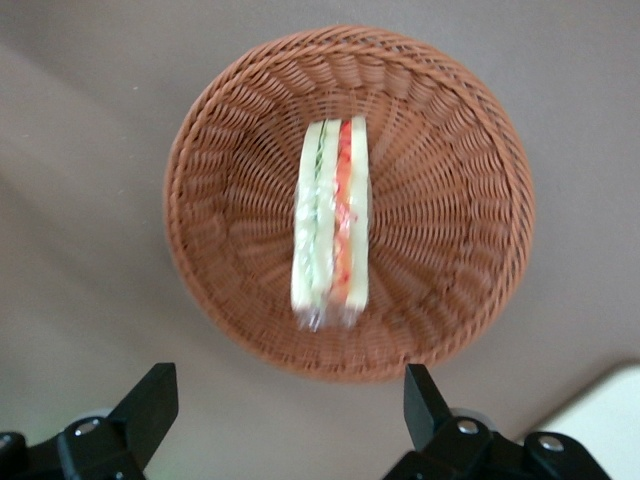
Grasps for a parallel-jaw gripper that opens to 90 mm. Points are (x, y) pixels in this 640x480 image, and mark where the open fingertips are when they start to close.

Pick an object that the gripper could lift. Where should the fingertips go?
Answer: [[273, 251], [391, 267]]

